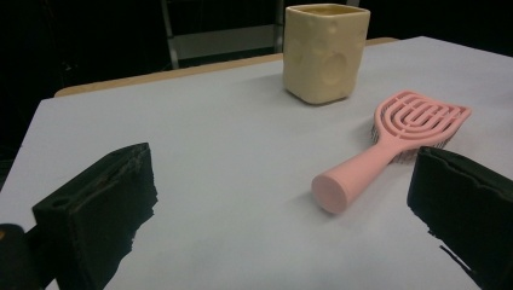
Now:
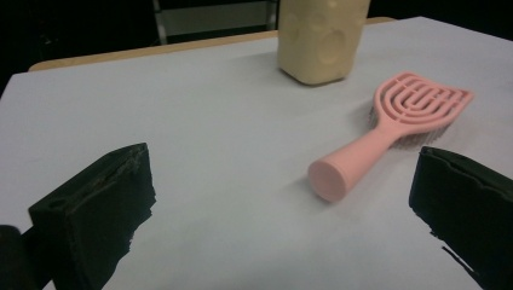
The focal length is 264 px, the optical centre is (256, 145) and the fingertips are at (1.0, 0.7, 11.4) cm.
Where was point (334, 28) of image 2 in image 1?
[335, 51]
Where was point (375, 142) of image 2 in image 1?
[376, 157]
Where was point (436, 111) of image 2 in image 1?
[435, 127]
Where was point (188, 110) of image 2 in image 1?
[199, 130]
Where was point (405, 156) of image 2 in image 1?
[407, 170]
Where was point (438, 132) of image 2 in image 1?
[438, 147]
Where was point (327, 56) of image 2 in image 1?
[330, 77]
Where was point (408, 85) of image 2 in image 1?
[407, 102]
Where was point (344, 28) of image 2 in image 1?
[344, 51]
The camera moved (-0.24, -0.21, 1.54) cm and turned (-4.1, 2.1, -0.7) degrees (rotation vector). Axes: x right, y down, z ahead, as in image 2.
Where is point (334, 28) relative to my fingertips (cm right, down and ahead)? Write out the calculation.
In image 1: (335, 51)
Lens distortion: small
Corrected for the turn = (335, 51) rotated by (4.1, -2.1, 0.7) degrees = (328, 31)
Shift in x = 328 − 334 = -6 px, too small to triangulate
Depth by eye ≈ 28.7 cm
Right of the camera ≈ 8.5 cm
Down from the camera ≈ -12.9 cm
Offset = (right, down, depth) − fingertips = (8.5, -12.9, 28.7) − (1.0, 0.7, 11.4) = (7.5, -13.6, 17.3) cm
Would closing now pinch that exact spot? no
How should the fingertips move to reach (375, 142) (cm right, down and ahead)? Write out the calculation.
In image 1: (376, 157)
Lens distortion: small
Corrected for the turn = (376, 157) rotated by (4.1, -2.1, 0.7) degrees = (364, 139)
Shift in x = 364 − 375 = -11 px
Pixels from centre = 364 − 256 = 108 px
Depth = (focal length × move right − pixels from centre × move ahead) / shift = (264 × (-0.24) − 108 × 1.54) / (-11) = (-63.36 − 166.32) / (-11) = -229.68 / (-11) = 20.9 cm
Right of the camera = (x − centre x) × depth / focal length = (375 − 256) × 20.9 / 264 = 9.4 cm
Down from the camera = (y − centre y) × depth / focal length = (142 − 145) × 20.9 / 264 = -0.2 cm
Offset = (right, down, depth) − fingertips = (9.4, -0.2, 20.9) − (1.0, 0.7, 11.4) = (8.4, -0.9, 9.5) cm
Would closing now pinch that exact spot? no
